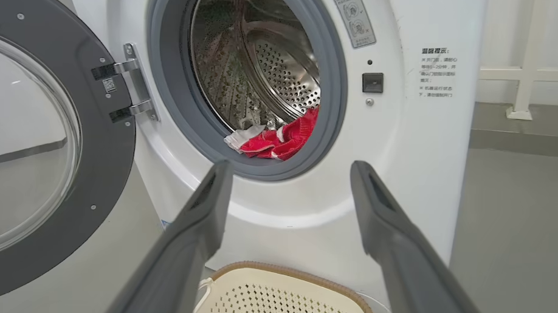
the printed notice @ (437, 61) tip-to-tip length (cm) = 4.7
